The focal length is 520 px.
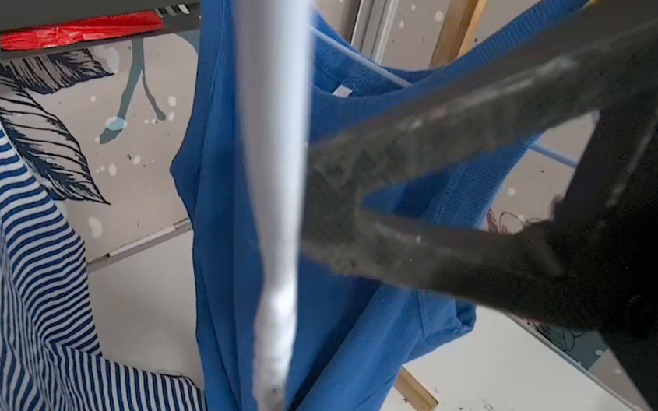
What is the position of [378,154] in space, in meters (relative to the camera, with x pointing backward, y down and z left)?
(-0.085, -0.007, -0.007)

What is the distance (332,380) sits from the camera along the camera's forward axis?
367 mm

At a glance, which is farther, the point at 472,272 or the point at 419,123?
the point at 472,272

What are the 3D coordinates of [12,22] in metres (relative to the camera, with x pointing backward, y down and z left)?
(-0.341, -0.112, 0.210)

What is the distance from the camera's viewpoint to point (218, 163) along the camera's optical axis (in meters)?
0.399

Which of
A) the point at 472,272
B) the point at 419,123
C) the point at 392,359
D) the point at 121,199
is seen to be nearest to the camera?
the point at 419,123

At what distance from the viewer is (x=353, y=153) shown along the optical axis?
83 millimetres

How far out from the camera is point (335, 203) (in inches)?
3.45

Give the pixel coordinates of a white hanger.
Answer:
[274, 82]

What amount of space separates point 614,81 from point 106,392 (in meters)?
0.461

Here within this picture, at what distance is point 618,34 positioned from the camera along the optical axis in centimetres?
8.6

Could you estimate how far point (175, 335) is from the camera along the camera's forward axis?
60.1 cm

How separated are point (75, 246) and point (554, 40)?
415 mm

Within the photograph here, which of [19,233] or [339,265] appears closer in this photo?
[339,265]

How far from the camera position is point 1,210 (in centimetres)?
34.6

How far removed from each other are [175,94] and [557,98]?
2.258 ft

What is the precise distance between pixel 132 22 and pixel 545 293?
394 millimetres

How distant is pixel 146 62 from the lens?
2.175 ft
